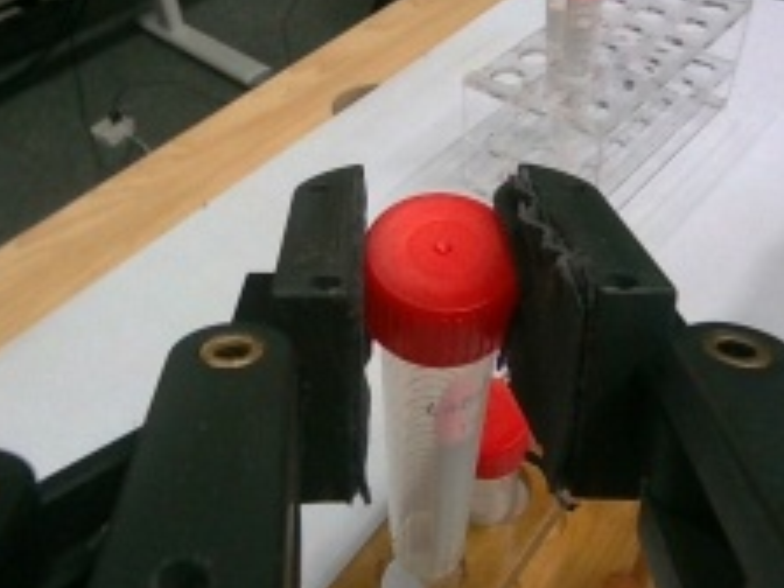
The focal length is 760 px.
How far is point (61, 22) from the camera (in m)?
2.030
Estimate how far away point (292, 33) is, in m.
1.855
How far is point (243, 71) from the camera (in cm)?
170.0
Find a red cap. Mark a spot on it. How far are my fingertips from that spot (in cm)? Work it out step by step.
Where the fingertips would meet: at (432, 257), depth ≈ 11.4 cm
Red cap: at (442, 278), depth ≈ 8.7 cm
Forward = object depth - fingertip depth = 8.7 - 11.4 = -2.7 cm
Right of the fingertips ≈ -0.1 cm
Down from the fingertips ≈ 0.1 cm
Distance = sqrt(forward^2 + right^2 + down^2) = sqrt((-2.7)^2 + (-0.1)^2 + 0.1^2) = 2.7 cm
